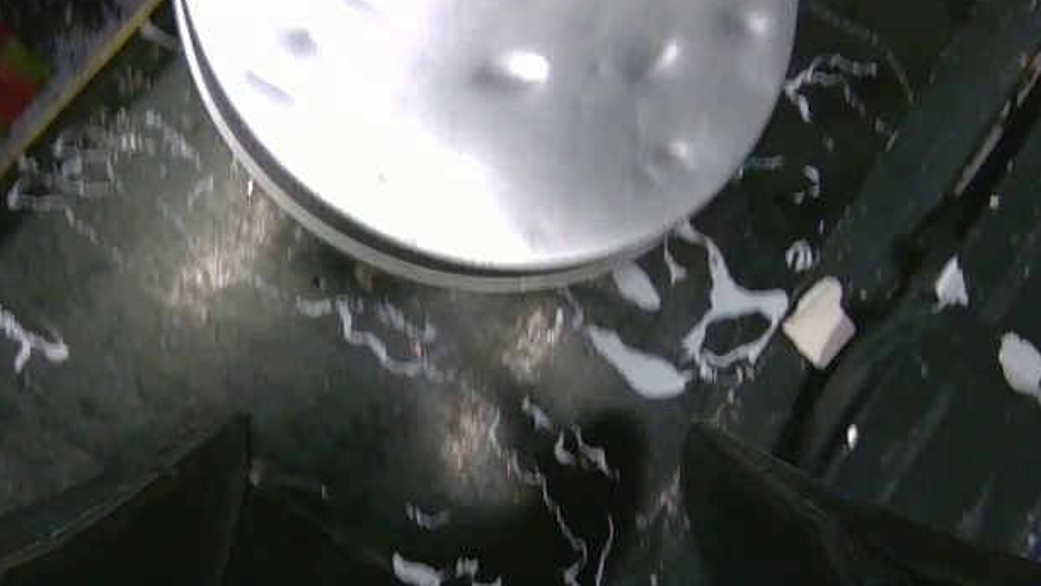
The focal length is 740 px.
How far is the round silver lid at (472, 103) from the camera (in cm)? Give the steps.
Real size ≈ 7.3 cm
Edge pixels: (213, 103), (774, 103)
Apparent size = 774 − 213 = 561 px
Depth = focal length × real size ÷ apparent size = 740 × 7.3 ÷ 561 = 9.6 cm
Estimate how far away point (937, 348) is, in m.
0.185
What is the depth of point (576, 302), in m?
0.165
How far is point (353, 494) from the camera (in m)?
0.157
